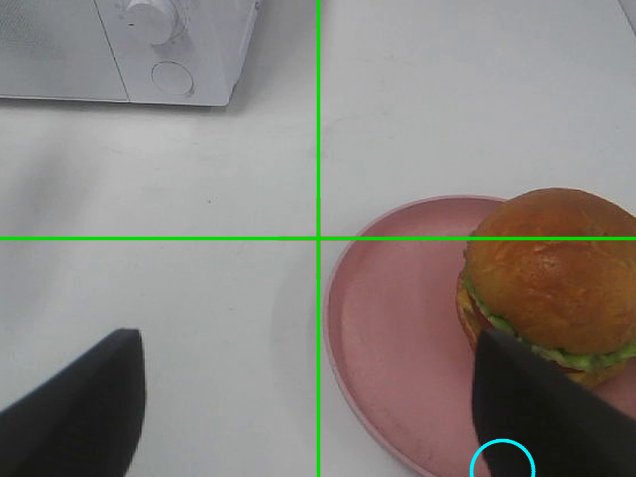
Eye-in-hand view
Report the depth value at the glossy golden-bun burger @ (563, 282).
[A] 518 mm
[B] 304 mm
B
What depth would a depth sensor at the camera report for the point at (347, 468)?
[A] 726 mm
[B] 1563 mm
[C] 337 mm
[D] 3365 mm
C
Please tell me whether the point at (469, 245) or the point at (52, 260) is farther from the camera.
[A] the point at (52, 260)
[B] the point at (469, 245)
A
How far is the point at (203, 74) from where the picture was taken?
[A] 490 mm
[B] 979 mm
A
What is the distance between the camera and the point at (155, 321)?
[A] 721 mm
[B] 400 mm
B
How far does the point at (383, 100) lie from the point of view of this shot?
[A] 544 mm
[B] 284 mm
A
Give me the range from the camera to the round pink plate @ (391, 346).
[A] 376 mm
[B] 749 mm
A
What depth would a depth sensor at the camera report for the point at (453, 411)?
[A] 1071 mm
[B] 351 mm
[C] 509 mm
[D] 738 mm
B
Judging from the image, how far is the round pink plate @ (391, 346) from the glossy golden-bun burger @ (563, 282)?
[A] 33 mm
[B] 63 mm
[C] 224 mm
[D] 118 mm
D
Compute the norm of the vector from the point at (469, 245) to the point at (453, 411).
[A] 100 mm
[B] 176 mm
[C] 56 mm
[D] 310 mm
A
